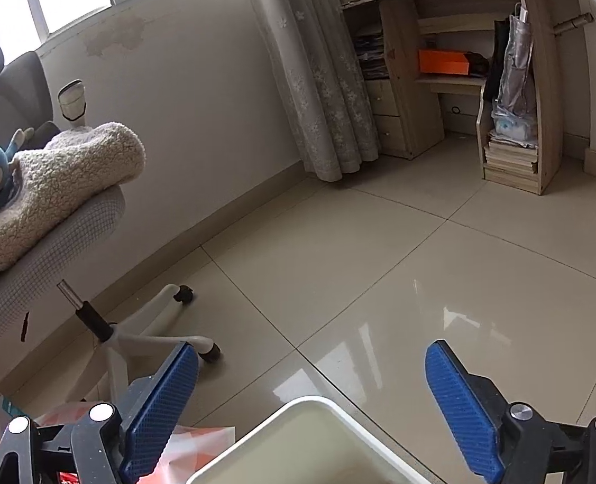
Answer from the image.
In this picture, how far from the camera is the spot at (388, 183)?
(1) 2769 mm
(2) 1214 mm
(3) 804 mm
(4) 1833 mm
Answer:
2
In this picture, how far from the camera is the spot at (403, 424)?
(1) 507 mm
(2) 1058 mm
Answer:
1
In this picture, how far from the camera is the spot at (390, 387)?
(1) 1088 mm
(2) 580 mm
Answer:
2
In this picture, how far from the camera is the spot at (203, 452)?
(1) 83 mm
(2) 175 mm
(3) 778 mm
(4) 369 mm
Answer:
4
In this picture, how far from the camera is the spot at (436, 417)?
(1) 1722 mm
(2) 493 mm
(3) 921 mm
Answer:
2
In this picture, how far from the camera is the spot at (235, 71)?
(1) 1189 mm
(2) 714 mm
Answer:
1
